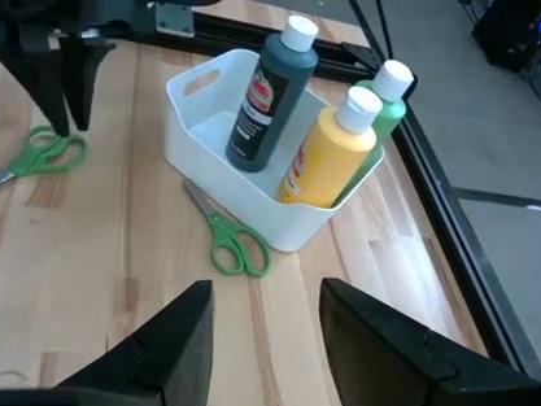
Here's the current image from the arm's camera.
### The white tray at pixel 305,223 closer than 500 millimeters to the fingertips?
A: No B: Yes
B

